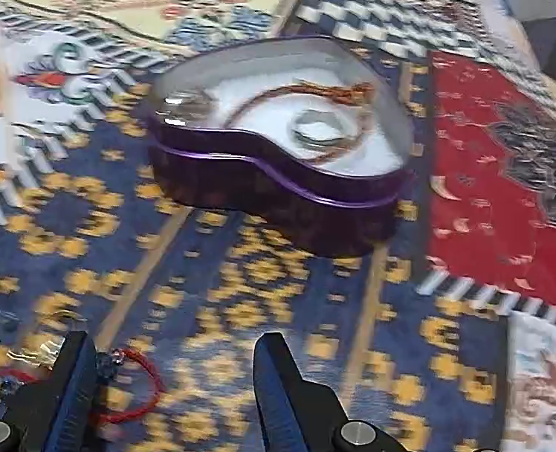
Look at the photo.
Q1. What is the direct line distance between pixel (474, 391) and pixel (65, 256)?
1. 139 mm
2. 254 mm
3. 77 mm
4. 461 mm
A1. 1

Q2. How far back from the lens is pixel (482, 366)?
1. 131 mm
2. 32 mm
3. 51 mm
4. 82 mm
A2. 1

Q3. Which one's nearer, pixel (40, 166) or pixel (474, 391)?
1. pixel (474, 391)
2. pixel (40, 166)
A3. 1

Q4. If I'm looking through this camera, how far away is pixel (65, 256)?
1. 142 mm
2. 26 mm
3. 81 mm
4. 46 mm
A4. 1

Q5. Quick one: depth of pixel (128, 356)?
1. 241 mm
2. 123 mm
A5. 2

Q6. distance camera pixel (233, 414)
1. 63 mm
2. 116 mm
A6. 2

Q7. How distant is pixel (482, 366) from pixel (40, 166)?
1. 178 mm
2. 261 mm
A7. 1

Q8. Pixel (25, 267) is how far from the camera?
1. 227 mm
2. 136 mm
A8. 2

